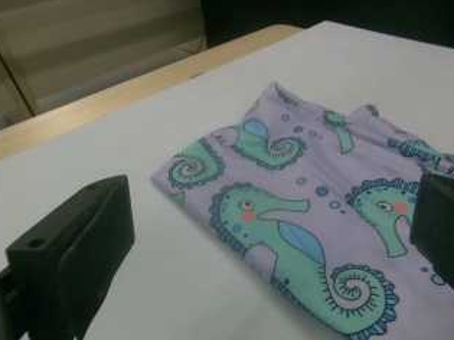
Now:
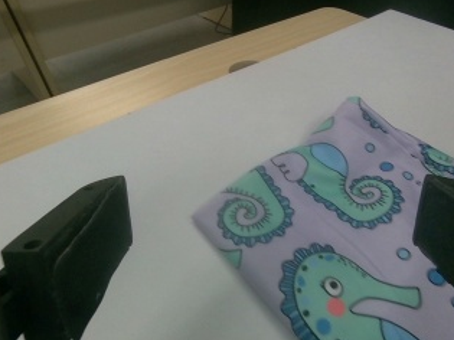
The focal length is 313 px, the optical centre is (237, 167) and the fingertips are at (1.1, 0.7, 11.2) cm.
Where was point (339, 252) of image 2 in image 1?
[255, 186]
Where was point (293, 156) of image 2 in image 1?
[228, 130]
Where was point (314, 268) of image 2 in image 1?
[235, 196]
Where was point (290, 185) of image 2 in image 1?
[224, 148]
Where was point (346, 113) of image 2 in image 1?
[267, 94]
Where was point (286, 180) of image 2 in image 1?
[221, 146]
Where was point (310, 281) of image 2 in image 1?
[231, 204]
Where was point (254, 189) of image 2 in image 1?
[196, 153]
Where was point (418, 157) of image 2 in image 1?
[321, 120]
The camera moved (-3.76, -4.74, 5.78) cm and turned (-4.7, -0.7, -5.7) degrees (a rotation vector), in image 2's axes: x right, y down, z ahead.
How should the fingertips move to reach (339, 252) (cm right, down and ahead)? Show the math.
In image 1: (255, 186)
Lens distortion: small
Corrected for the turn = (255, 186) rotated by (4.7, 0.7, 5.7) degrees = (258, 162)
Shift in y = 162 - 252 = -90 px
Pixels from centre = 162 - 167 = -5 px
Depth = (focal length × move down - pixels from centre × move ahead) / shift = (313 × (-4.74) - (-5) × 5.78) / (-90) = (-1483.62 - (-28.9)) / (-90) = -1454.72 / (-90) = 16.2 cm
Right of the camera = (x - centre x) × depth / focal length = (339 - 237) × 16.2 / 313 = 5.3 cm
Down from the camera = (y - centre y) × depth / focal length = (252 - 167) × 16.2 / 313 = 4.4 cm
From the fingertips = (right, down, depth) - fingertips = (5.3, 4.4, 16.2) - (1.1, 0.7, 11.2) = (4.2, 3.7, 5.0) cm
Between the fingers? no
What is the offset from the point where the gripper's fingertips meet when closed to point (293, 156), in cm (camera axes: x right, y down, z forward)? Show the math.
In image 1: (228, 130)
Lens distortion: small
Corrected for the turn = (228, 130) rotated by (4.7, 0.7, 5.7) degrees = (237, 103)
Shift in x = 237 - 293 = -56 px
Pixels from centre = 237 - 237 = 0 px
Depth = (focal length × move right - pixels from centre × move ahead) / shift = (313 × (-3.76) - 0 × 5.78) / (-56) = (-1176.88 - 0) / (-56) = -1176.88 / (-56) = 21.0 cm
Right of the camera = (x - centre x) × depth / focal length = (293 - 237) × 21.0 / 313 = 3.8 cm
Down from the camera = (y - centre y) × depth / focal length = (156 - 167) × 21.0 / 313 = -0.7 cm
From the fingertips = (right, down, depth) - fingertips = (3.8, -0.7, 21.0) - (1.1, 0.7, 11.2) = (2.7, -1.4, 9.8) cm
Between the fingers? no
